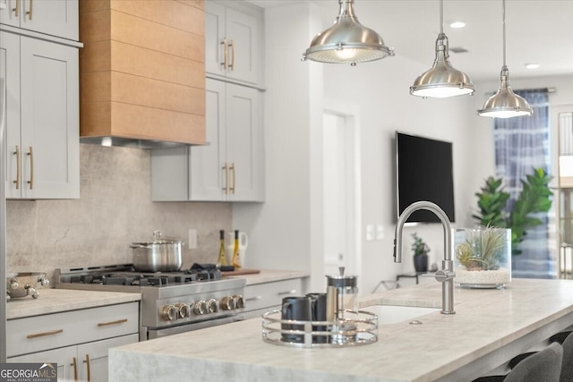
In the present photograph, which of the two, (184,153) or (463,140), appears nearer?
(184,153)

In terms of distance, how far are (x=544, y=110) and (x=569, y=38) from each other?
212 centimetres

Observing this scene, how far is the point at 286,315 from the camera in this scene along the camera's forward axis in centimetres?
232

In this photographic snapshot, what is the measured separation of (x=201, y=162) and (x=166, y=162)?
0.21 metres

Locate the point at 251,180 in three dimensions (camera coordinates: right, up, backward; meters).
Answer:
(-0.24, 0.07, -5.30)

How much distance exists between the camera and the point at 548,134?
8703 mm

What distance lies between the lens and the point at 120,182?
15.3 feet

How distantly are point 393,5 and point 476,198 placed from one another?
4199mm

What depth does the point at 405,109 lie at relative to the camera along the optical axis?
24.9 feet

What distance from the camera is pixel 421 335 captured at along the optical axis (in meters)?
2.46

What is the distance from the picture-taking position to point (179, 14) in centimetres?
457

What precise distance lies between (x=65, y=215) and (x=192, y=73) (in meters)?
1.11

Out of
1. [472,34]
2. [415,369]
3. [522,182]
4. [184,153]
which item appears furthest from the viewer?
[522,182]

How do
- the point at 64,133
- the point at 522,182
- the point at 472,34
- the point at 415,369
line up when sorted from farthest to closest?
1. the point at 522,182
2. the point at 472,34
3. the point at 64,133
4. the point at 415,369

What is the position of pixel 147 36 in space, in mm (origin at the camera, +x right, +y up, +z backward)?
(-762, 847, -4316)

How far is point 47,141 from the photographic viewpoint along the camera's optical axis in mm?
3818

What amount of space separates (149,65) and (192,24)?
495mm

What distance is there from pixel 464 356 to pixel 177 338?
0.86m

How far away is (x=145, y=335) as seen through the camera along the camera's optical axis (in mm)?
3896

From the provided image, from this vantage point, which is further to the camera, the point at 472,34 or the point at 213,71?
the point at 472,34

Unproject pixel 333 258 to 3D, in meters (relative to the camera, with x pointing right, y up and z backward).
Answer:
(0.41, -0.59, -6.83)

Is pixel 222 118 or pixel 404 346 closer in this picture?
pixel 404 346

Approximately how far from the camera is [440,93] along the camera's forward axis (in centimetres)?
346
